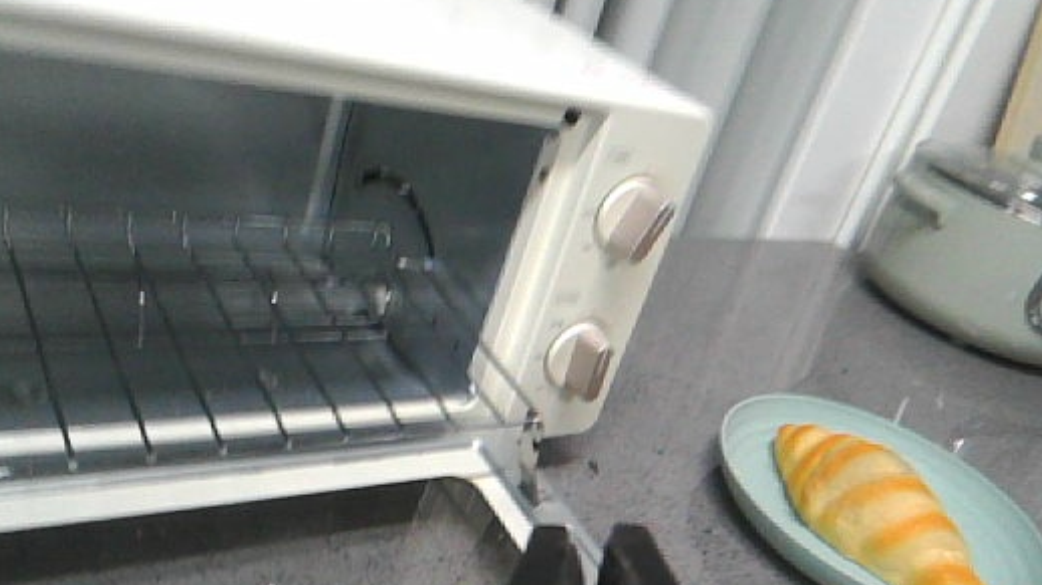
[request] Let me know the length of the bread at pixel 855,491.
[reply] From one end to the other, the bread at pixel 855,491 is roughly 0.134m.
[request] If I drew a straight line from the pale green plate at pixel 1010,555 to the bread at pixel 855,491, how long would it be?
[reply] Measured point to point, the pale green plate at pixel 1010,555 and the bread at pixel 855,491 are 0.122m apart.
